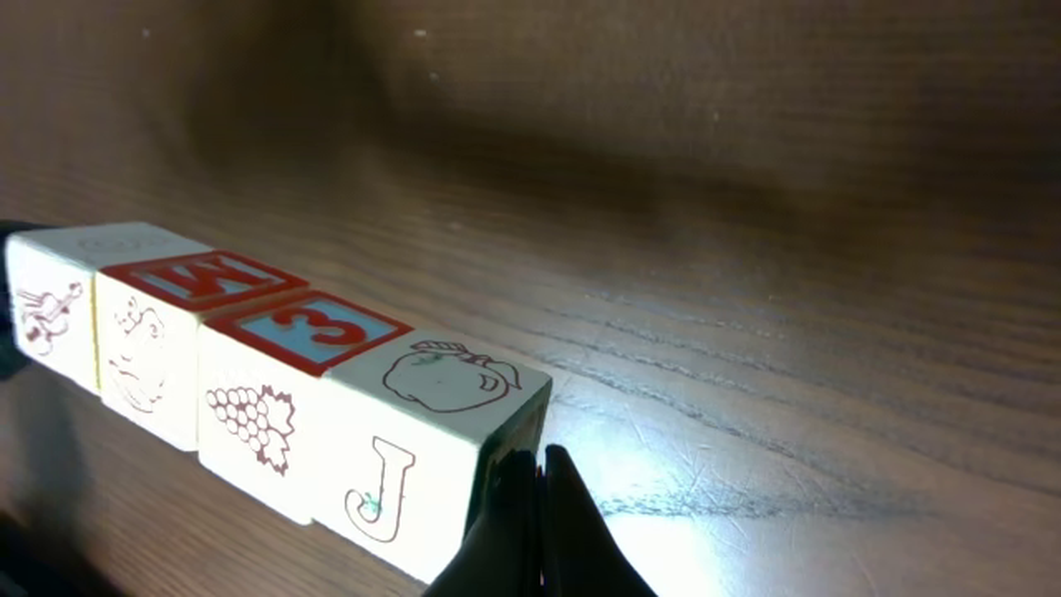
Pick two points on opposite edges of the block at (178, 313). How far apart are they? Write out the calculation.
Real size ≈ 4.3 cm
Edge pixels: (114, 408), (221, 251)
Size in the image = √((221 - 114)² + (408 - 251)²) = 190 px
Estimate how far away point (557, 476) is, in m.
0.079
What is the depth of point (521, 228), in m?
0.193
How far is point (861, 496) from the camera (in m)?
0.153
